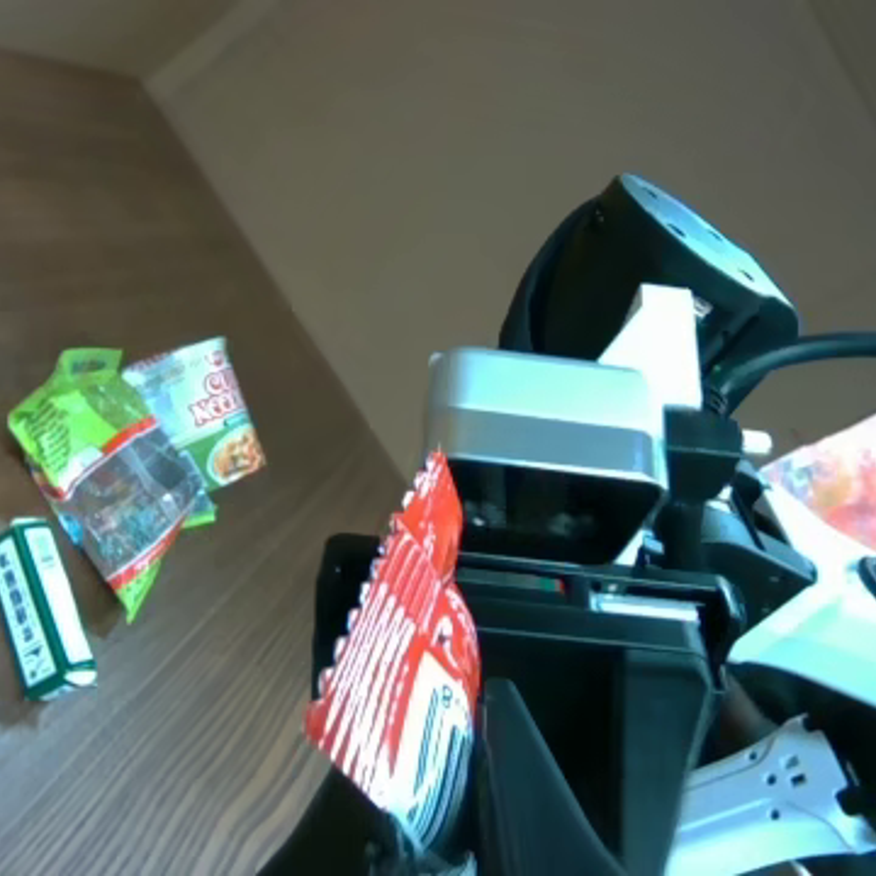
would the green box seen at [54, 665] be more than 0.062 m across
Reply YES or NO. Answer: NO
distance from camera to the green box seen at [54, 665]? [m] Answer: I'd estimate 0.426 m.
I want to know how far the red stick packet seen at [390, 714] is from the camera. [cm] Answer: It's 7.7 cm away.
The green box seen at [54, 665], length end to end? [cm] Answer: Roughly 9.8 cm at its longest.
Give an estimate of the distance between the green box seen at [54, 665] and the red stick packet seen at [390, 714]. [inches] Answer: Just about 16.4 in.
